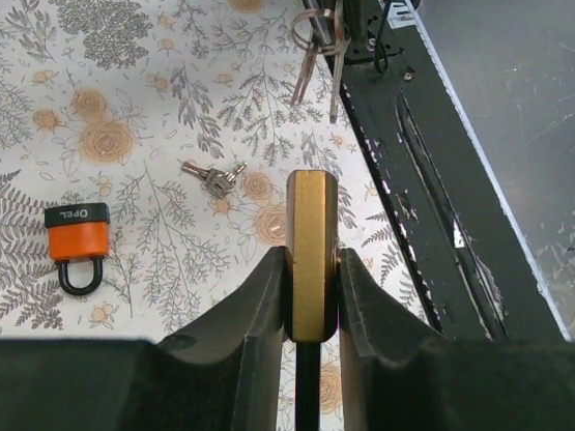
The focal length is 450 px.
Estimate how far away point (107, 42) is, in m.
0.436
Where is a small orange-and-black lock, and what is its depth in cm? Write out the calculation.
Pixel: (78, 222)
Edges: (77, 204), (77, 295)
Apparent span = 295 − 204 = 91 px
True span ≈ 7.2 cm
Distance from the camera = focal length × true span / apparent span = 450 × 7.2 / 91 = 35.6 cm
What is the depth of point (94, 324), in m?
0.352
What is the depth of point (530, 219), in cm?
47.6
